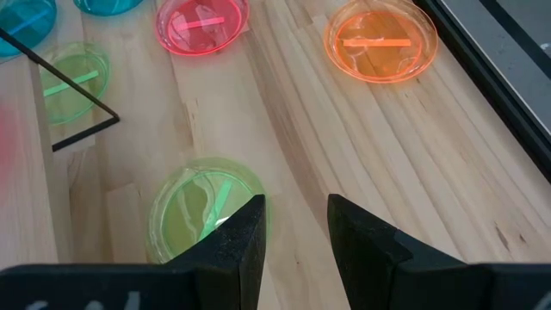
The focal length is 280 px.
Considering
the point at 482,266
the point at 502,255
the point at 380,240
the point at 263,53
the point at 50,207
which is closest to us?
the point at 482,266

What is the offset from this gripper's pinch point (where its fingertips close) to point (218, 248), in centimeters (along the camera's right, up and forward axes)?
(-2.3, -0.2, -4.5)

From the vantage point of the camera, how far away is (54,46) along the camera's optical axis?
48.1cm

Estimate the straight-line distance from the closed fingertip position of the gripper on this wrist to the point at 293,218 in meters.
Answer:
0.24

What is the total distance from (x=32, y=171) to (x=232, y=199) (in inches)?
7.84

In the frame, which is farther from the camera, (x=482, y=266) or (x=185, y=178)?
(x=185, y=178)

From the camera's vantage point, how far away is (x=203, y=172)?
373 millimetres

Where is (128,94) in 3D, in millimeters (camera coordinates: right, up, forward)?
(-223, 98, 430)

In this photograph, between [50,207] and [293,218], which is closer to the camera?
[50,207]

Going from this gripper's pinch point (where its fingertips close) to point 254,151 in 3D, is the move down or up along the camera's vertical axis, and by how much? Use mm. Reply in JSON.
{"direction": "up", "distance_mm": 27}

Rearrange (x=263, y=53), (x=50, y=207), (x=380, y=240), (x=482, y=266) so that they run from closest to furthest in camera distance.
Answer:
(x=482, y=266) → (x=380, y=240) → (x=50, y=207) → (x=263, y=53)

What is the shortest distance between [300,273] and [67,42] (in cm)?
53.4

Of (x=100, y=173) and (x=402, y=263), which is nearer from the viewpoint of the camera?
(x=402, y=263)

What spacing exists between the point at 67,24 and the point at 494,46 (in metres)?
1.77

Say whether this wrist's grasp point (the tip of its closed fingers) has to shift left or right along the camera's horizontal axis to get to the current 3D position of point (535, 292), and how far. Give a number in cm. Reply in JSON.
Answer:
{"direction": "right", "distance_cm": 2.3}

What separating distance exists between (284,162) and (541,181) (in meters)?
0.30

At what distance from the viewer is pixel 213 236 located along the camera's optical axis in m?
0.07

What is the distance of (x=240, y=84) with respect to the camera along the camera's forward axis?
16.33 inches

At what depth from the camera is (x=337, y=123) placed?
0.38 meters

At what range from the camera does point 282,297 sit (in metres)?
0.31

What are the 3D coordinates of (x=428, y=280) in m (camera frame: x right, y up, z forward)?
(0.027, -0.021, 0.049)

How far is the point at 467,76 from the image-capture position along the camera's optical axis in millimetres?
382

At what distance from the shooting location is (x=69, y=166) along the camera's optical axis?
1.305 feet

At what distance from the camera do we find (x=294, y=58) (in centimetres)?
42.1

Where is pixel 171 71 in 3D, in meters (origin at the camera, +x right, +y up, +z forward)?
(-0.158, 0.136, 0.437)

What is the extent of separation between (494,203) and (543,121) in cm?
12.0

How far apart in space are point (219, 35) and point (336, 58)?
19.1cm
